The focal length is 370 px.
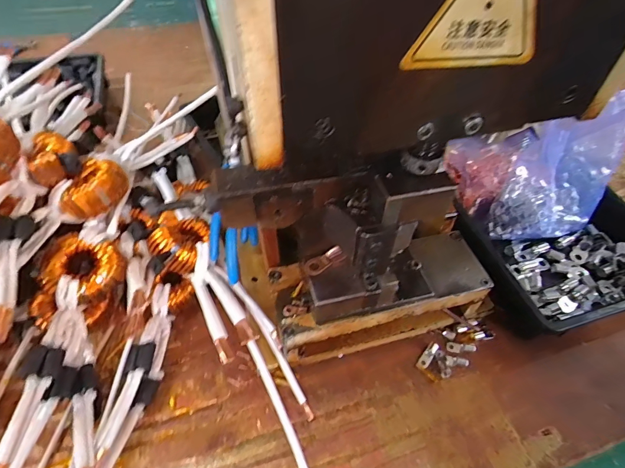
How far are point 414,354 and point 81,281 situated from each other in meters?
0.380

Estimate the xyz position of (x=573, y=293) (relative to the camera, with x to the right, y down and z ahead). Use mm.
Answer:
(352, 81, 479)

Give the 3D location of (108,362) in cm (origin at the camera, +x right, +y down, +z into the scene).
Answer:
(-23.7, 15.1, 43.2)

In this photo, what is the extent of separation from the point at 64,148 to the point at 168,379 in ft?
0.929

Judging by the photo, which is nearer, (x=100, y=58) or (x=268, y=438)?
(x=268, y=438)

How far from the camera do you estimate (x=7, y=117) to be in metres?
0.403

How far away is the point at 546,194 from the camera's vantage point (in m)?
0.523

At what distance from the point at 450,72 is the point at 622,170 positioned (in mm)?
696

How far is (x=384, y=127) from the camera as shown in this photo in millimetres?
217

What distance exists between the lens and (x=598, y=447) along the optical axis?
0.368 meters

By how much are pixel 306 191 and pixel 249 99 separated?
0.106 m

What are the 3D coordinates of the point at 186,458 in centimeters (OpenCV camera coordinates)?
(-12.7, 22.6, 36.7)

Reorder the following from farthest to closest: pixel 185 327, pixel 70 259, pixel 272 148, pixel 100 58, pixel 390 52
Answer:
1. pixel 100 58
2. pixel 185 327
3. pixel 70 259
4. pixel 272 148
5. pixel 390 52

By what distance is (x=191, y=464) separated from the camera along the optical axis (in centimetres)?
36.4

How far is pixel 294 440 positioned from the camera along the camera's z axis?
1.215ft

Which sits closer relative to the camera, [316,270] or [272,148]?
[272,148]

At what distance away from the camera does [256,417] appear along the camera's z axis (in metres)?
0.394

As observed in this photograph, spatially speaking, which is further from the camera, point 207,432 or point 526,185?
point 526,185

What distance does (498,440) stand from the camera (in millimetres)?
376

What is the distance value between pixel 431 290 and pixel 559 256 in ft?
0.876

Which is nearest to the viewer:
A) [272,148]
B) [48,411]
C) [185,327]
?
[272,148]

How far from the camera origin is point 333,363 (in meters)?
0.431

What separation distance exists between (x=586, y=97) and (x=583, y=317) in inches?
10.83
